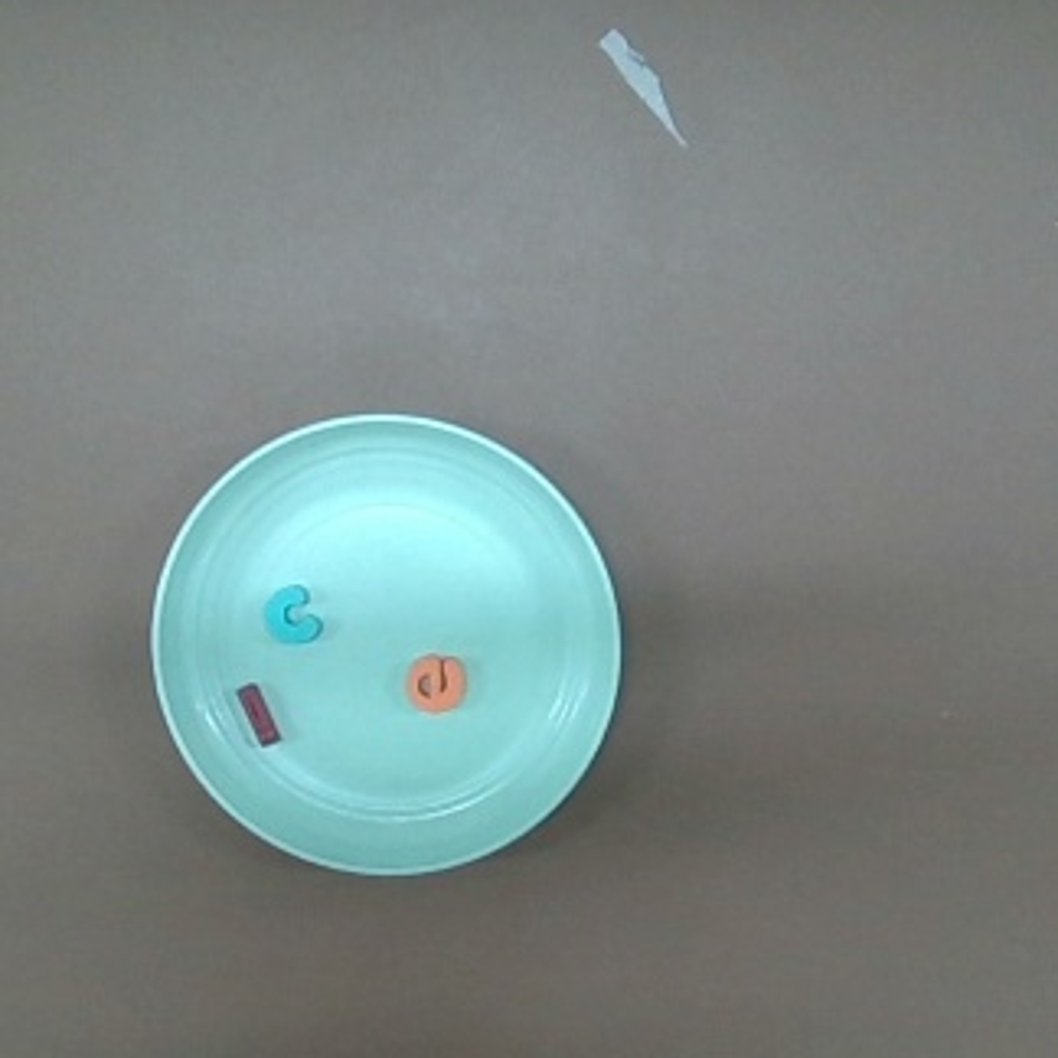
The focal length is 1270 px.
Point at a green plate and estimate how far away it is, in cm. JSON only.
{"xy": [429, 543], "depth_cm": 54.4}
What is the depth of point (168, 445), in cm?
54.5
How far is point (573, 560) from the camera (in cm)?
53.3
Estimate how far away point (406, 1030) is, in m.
0.594
